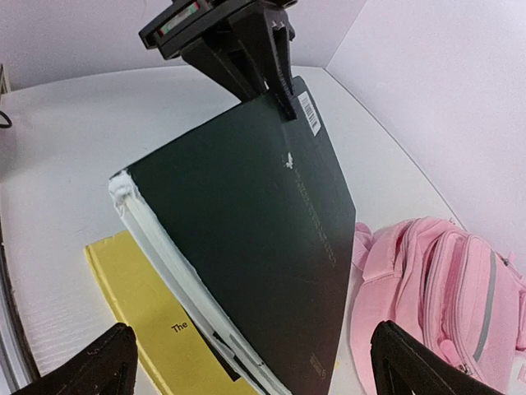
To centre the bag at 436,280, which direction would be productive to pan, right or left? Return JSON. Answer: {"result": "right"}
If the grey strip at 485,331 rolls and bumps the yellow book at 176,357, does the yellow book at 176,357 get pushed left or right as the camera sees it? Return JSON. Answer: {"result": "left"}
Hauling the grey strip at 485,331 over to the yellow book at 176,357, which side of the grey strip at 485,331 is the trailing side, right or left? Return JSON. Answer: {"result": "right"}
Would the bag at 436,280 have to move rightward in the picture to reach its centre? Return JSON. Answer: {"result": "no"}
